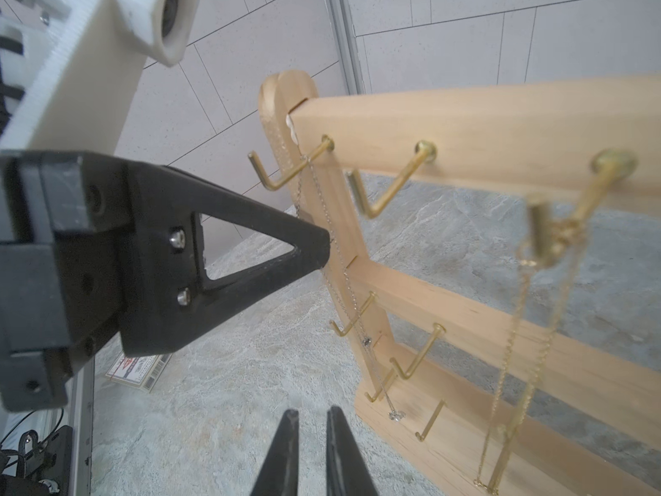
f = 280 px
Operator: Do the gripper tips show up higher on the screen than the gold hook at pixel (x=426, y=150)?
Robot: no
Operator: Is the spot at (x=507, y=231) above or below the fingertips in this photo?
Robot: above
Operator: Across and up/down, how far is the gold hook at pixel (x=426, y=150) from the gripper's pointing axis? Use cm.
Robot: right by 3 centimeters; up by 8 centimeters
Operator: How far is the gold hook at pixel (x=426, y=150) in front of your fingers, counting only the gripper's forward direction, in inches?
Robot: 1 inch
